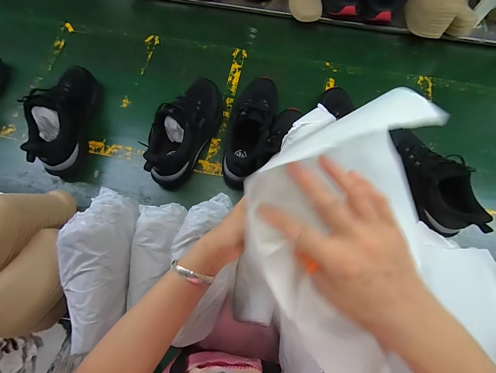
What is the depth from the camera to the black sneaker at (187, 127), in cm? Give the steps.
Edges: (212, 81), (151, 177)
Actual size parallel to the image plane ≈ 29.4 cm
Apparent size = √((212 - 151)² + (177 - 81)²) = 114 px
Focal length ≈ 240 px
Depth = focal length × actual size / apparent size = 240 × 29.4 / 114 = 61.9 cm
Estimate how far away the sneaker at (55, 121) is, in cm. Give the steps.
Edges: (68, 68), (68, 177)
Actual size parallel to the image plane ≈ 28.5 cm
Apparent size = 177 - 68 = 109 px
Depth = focal length × actual size / apparent size = 240 × 28.5 / 109 = 62.8 cm
